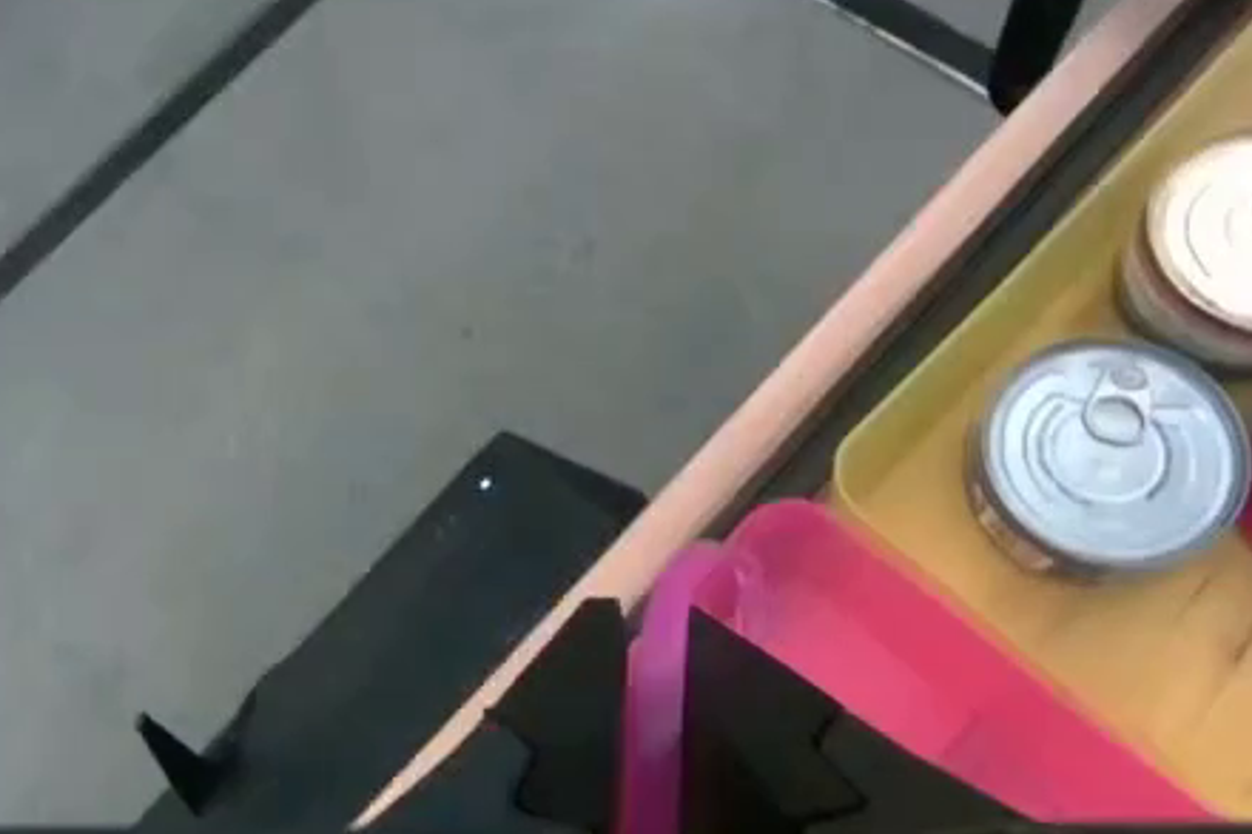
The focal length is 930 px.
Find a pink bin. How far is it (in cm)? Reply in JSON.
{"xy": [809, 593], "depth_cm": 34.9}
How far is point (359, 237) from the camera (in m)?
1.589
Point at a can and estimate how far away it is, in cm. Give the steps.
Location: (1111, 465)
Edges: (1109, 342), (1109, 576)
Size in the image = 576 − 342 = 234 px
Actual size ≈ 8.4 cm
Distance from the camera = focal length × actual size ÷ size in the image = 930 × 8.4 ÷ 234 = 33.4 cm
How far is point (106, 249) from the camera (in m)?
1.692
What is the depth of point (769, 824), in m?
0.064
